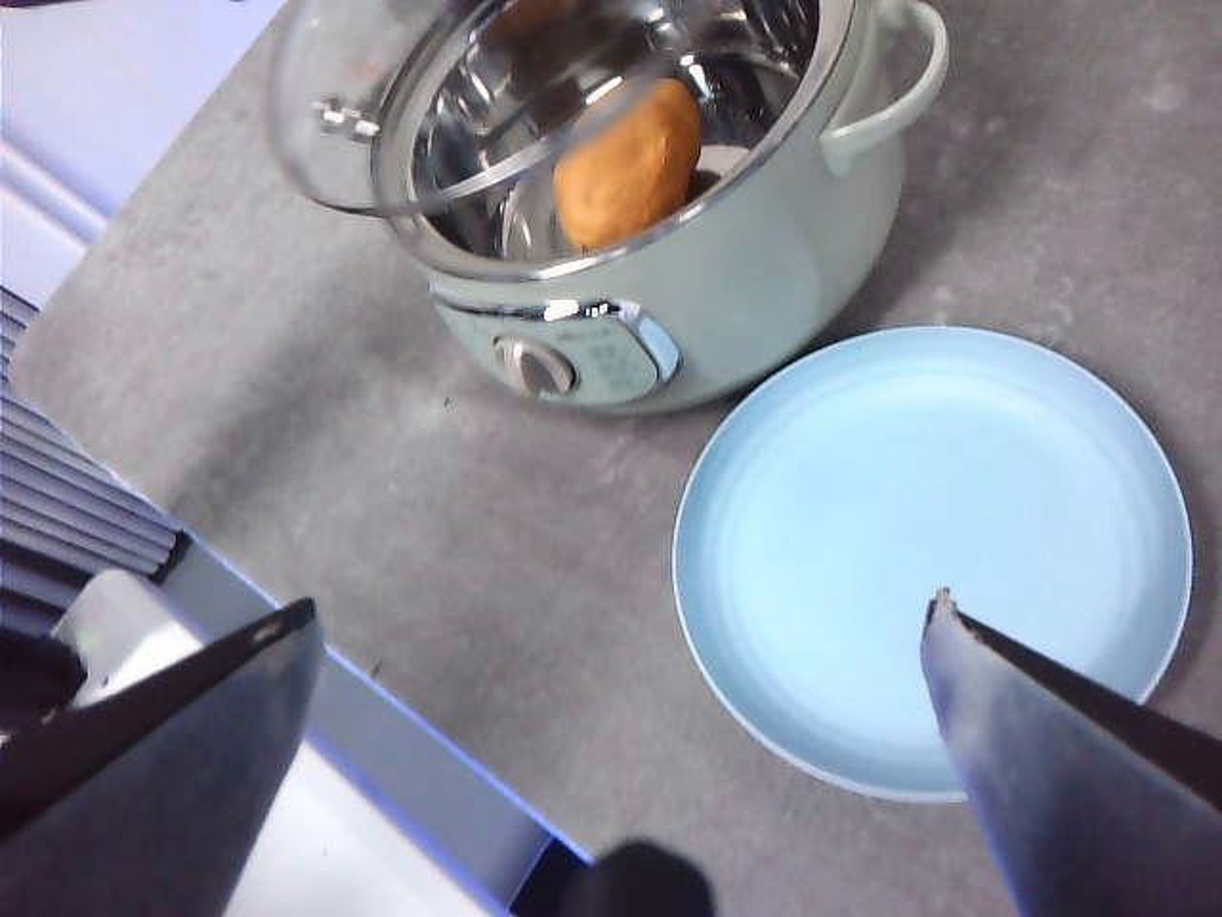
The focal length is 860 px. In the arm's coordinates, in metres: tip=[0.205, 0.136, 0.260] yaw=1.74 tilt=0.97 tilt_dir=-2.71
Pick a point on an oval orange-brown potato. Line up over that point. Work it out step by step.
Oval orange-brown potato: at (627, 161)
Where the gripper would land: (847, 842)
Offset right in the image ≈ -0.051 m
Offset up in the image ≈ 0.279 m
Image right, in the arm's axes = (cos(yaw), sin(yaw)) = (cos(1.74), sin(1.74)) = (-0.168, 0.986)
Image up, in the arm's axes = (-sin(yaw), cos(yaw)) = (-0.986, -0.168)
Move = offset right × image right + offset up × image up = -0.051 × (-0.168, 0.986) + 0.279 × (-0.986, -0.168) = (-0.267, -0.097) m
New position = tip + move = (0.205, 0.136) + (-0.267, -0.097) = (-0.062, 0.039) m
Length of the move = √((-0.267)² + (-0.097)²) = 0.284 m
Lined up before moving (within 0.02 m)? 0.284 ≥ 0.02, so no
